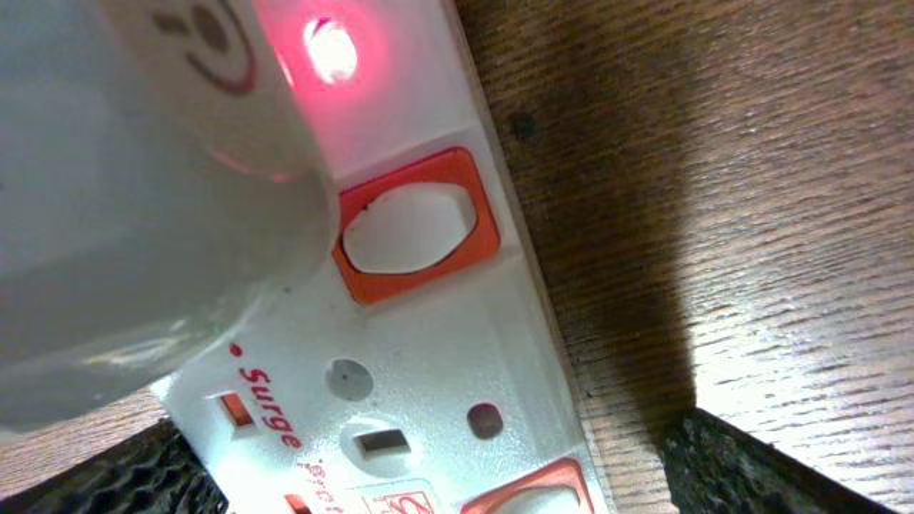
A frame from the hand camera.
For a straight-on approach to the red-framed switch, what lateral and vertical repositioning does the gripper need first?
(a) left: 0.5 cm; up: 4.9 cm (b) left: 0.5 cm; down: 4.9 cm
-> a
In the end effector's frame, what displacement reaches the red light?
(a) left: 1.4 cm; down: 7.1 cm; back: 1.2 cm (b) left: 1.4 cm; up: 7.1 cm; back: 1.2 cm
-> b
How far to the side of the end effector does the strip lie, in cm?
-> Left: 0.4 cm
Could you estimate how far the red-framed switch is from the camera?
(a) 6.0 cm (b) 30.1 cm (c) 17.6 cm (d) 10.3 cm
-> a
